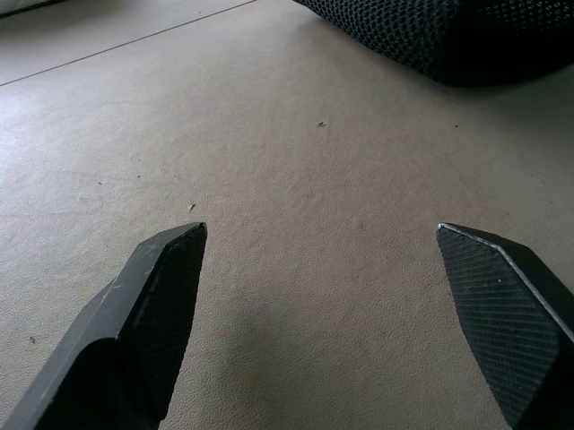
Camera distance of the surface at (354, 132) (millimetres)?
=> 159 millimetres.
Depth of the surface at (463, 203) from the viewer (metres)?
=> 0.125 metres.
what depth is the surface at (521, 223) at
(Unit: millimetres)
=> 117 millimetres.
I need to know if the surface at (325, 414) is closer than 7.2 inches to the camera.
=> Yep.
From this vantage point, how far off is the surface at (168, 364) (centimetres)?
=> 7.1 centimetres.
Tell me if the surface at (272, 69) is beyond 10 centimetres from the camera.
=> Yep.
